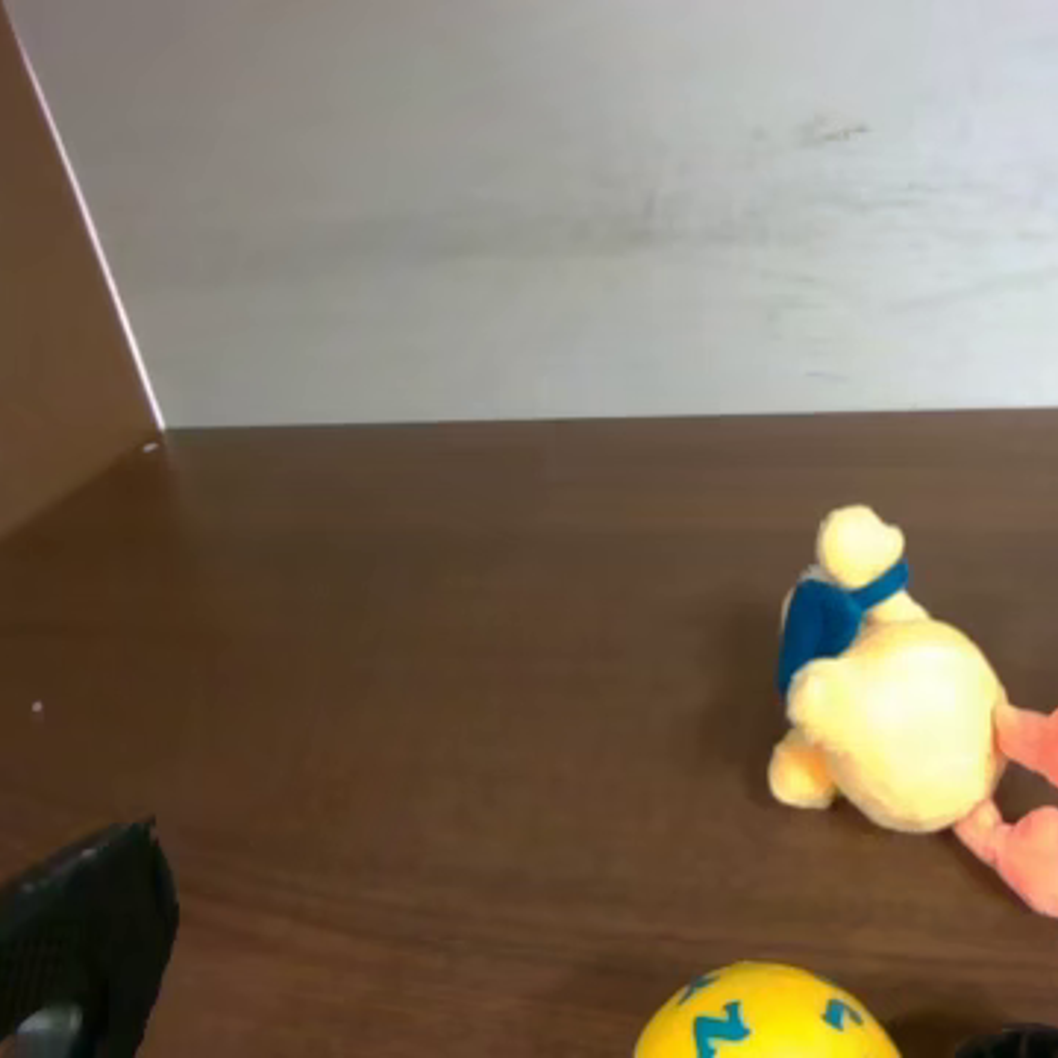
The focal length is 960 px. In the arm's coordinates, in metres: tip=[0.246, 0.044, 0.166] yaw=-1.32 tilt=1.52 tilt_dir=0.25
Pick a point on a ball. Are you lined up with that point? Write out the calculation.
Ball: pixel (759, 1009)
Spot straight below the gripper: below the image
Offset right in the image: about 0.016 m
Offset up in the image: about 0.059 m
Image right, in the arm's axes = (cos(yaw), sin(yaw)) = (cos(-1.32), sin(-1.32)) = (0.248, -0.969)
Image up, in the arm's axes = (-sin(yaw), cos(yaw)) = (0.969, 0.248)
Move = offset right * image right + offset up * image up = 0.016 * (0.248, -0.969) + 0.059 * (0.969, 0.248) = (0.061, -0.001) m
New position = tip + move = (0.246, 0.044) + (0.061, -0.001) = (0.307, 0.043) m
Distance to move = sqrt(0.061^2 + (-0.001)^2) = 0.061 m
Lined up (within 0.02 m)? 0.061 >= 0.02, so no
